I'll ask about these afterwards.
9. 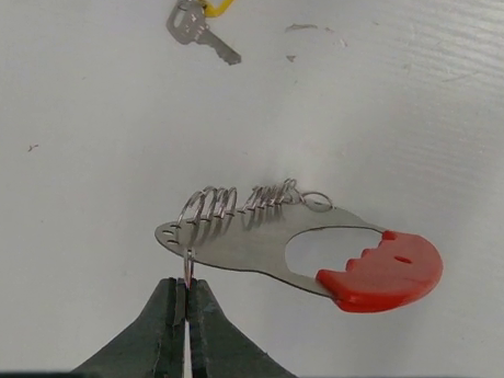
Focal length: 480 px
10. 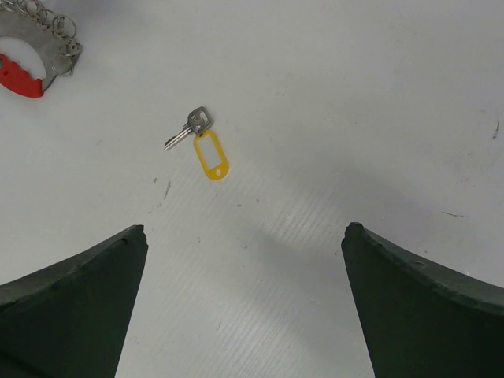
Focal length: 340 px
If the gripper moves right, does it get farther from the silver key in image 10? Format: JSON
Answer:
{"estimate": true}
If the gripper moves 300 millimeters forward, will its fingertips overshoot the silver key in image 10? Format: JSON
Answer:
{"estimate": true}
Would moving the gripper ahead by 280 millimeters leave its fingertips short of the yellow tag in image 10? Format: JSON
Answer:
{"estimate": false}
